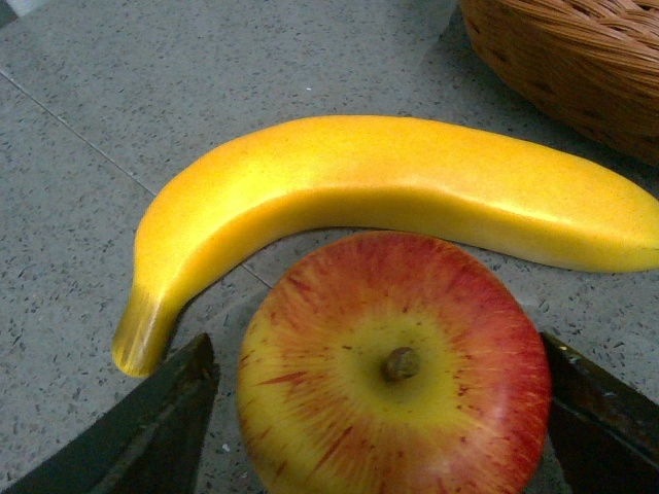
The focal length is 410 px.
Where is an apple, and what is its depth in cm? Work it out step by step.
Position in the image: (394, 371)
Edge pixels: (240, 362), (546, 362)
Size in pixels = 546 - 240 = 306 px
True size: about 6.2 cm
Distance = focal length * true size / size in pixels = 410 * 6.2 / 306 = 8.3 cm
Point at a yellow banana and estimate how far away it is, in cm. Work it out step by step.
Position in the image: (511, 196)
Edge pixels: (134, 265), (602, 167)
Size in pixels = sqrt((602 - 134)^2 + (265 - 167)^2) = 478 px
True size: about 16.3 cm
Distance = focal length * true size / size in pixels = 410 * 16.3 / 478 = 14.0 cm
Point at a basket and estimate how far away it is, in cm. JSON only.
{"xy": [580, 57], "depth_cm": 12.8}
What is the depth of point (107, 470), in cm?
6.0
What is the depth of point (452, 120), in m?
0.194
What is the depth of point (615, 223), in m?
0.129
